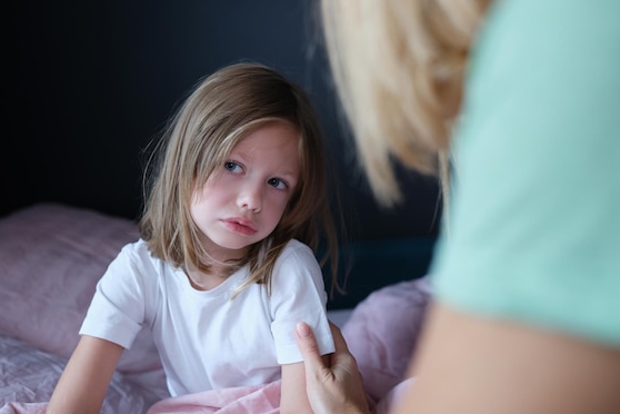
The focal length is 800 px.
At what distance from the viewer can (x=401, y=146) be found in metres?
0.50

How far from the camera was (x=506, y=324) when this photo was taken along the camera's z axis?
0.35 metres

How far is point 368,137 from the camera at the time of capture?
0.50 metres

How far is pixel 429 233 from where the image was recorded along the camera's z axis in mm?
2580

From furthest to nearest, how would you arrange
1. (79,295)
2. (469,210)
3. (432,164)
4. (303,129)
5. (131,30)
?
(131,30) > (79,295) > (303,129) > (432,164) > (469,210)

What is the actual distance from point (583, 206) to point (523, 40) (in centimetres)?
8

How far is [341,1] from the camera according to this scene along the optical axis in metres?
0.47

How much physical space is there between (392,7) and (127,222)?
187 centimetres

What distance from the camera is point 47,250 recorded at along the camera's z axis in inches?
76.1

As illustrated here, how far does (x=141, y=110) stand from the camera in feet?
7.95

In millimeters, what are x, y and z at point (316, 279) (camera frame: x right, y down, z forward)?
(9, 110, 1208)

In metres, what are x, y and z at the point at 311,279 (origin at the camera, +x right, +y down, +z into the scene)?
(0.00, 0.11, 1.20)

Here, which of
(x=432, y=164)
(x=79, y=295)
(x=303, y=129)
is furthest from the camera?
(x=79, y=295)

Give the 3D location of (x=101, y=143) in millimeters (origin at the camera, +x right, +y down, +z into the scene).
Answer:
(-632, -194, 2431)

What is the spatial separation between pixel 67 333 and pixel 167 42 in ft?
3.54

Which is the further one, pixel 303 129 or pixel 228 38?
pixel 228 38

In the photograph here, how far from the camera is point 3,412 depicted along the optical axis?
44.6 inches

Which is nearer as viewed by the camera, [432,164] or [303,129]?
[432,164]

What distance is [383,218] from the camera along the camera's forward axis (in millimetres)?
2570

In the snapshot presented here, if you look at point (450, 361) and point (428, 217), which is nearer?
point (450, 361)

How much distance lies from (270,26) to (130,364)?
1254mm

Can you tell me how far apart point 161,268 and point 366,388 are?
418 mm

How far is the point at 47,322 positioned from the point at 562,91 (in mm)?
1488
